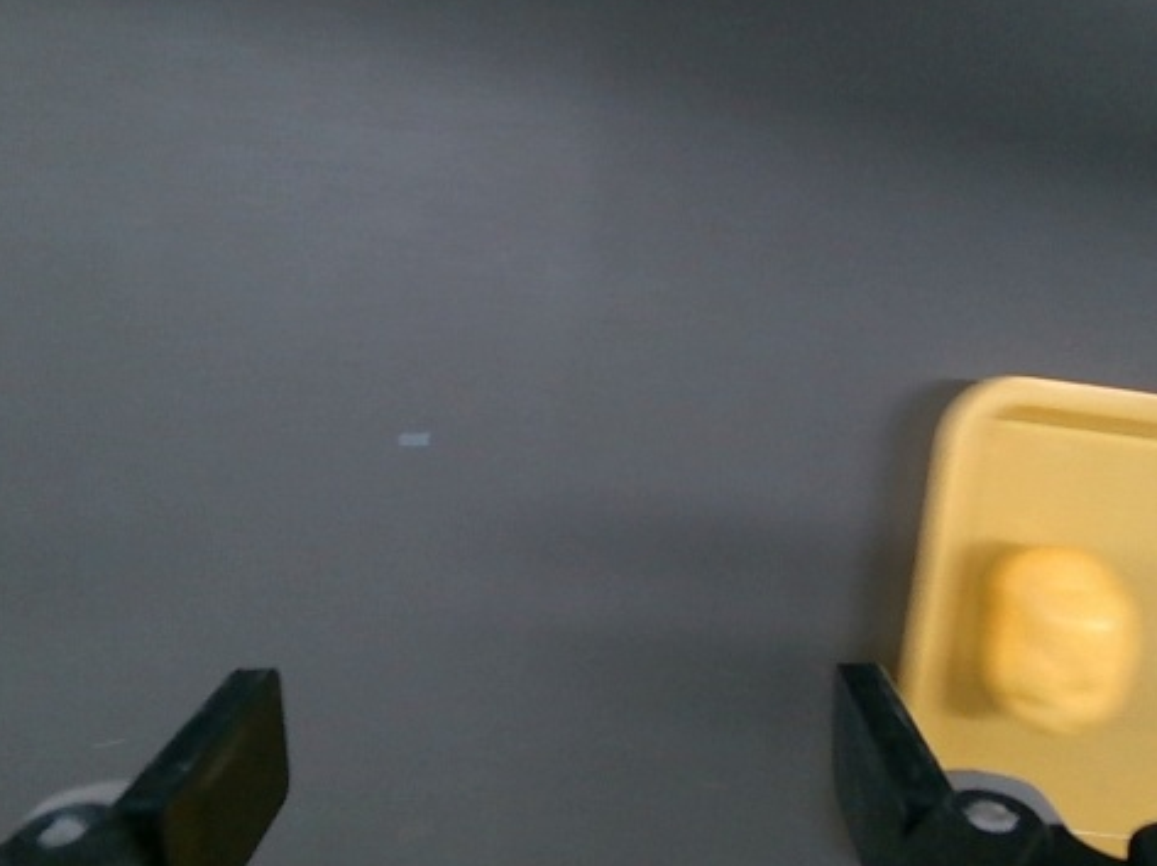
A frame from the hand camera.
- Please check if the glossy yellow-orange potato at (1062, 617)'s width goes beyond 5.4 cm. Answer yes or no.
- yes
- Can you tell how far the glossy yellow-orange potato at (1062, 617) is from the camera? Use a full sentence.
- Judging by eye, the glossy yellow-orange potato at (1062, 617) is 44 cm from the camera.
